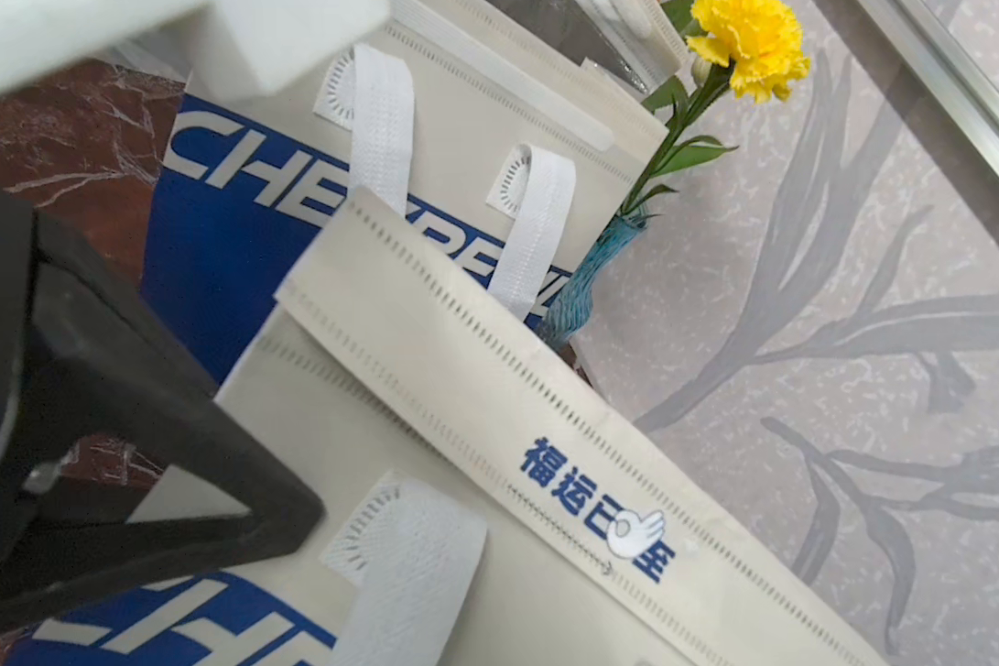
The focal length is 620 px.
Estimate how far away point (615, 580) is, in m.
0.151
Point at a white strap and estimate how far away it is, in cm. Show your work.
Pixel: (426, 551)
Opposite edges: (344, 626), (437, 662)
Apparent size = √((437 - 344)² + (662 - 626)²) = 100 px
Actual size ≈ 2.2 cm
Distance = focal length × actual size / apparent size = 620 × 2.2 / 100 = 13.6 cm
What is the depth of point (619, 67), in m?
0.320
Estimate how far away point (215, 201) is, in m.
0.242
